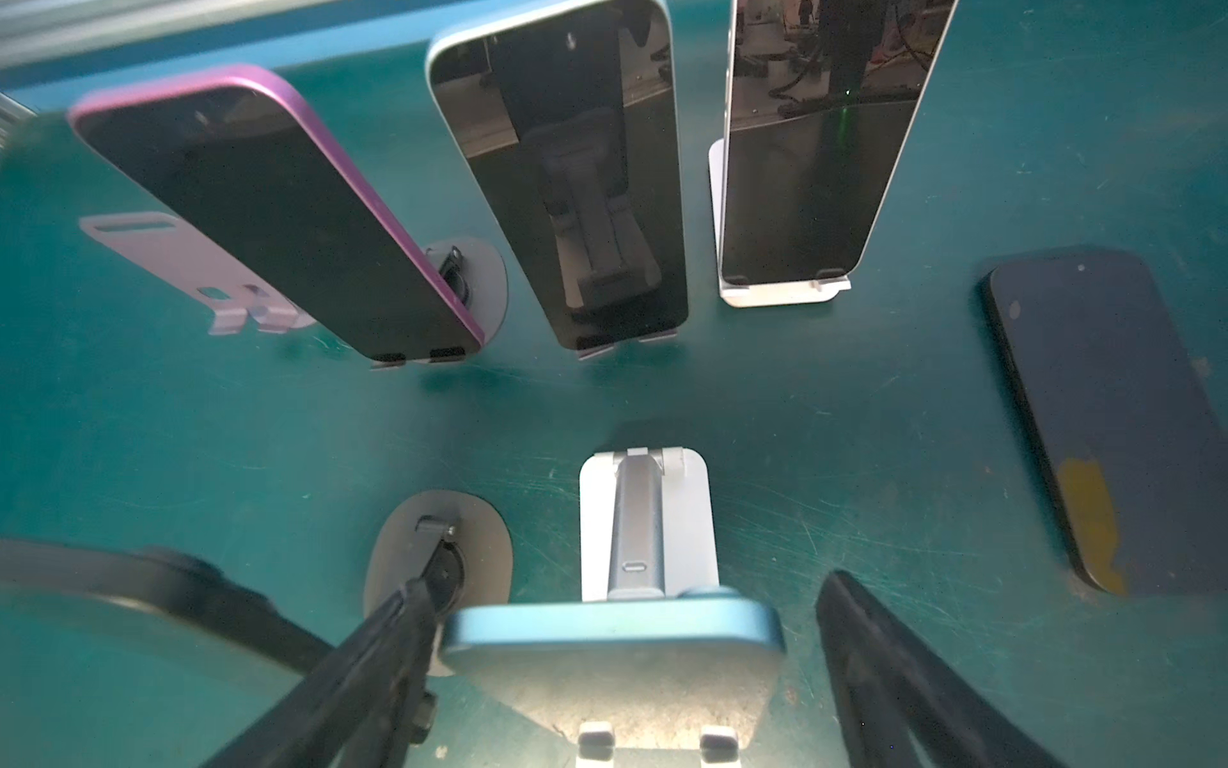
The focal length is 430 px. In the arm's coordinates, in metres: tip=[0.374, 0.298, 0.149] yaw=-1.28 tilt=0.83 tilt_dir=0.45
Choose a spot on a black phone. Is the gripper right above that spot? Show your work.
Black phone: pixel (1094, 409)
Where the gripper would land: (613, 599)
Offset right in the image ~ 0.207 m
Offset up in the image ~ 0.059 m
Image right, in the arm's axes = (cos(yaw), sin(yaw)) = (cos(-1.28), sin(-1.28)) = (0.287, -0.958)
Image up, in the arm's axes = (-sin(yaw), cos(yaw)) = (0.958, 0.287)
Move = offset right * image right + offset up * image up = 0.207 * (0.287, -0.958) + 0.059 * (0.958, 0.287) = (0.116, -0.181) m
Goal = tip + move = (0.374, 0.298) + (0.116, -0.181) = (0.490, 0.117) m
Distance to move = sqrt(0.116**2 + (-0.181)**2) = 0.215 m
Lined up (within 0.02 m)? 0.215 >= 0.02, so no
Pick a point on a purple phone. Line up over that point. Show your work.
Purple phone: pixel (215, 137)
Where the gripper would land: (613, 599)
Offset right in the image ~ -0.116 m
Offset up in the image ~ 0.117 m
Image right, in the arm's axes = (cos(yaw), sin(yaw)) = (cos(-1.28), sin(-1.28)) = (0.287, -0.958)
Image up, in the arm's axes = (-sin(yaw), cos(yaw)) = (0.958, 0.287)
Move = offset right * image right + offset up * image up = -0.116 * (0.287, -0.958) + 0.117 * (0.958, 0.287) = (0.079, 0.145) m
Goal = tip + move = (0.374, 0.298) + (0.079, 0.145) = (0.453, 0.443) m
Distance to move = sqrt(0.079**2 + 0.145**2) = 0.165 m
Lined up already (within 0.02 m)? 0.165 >= 0.02, so no
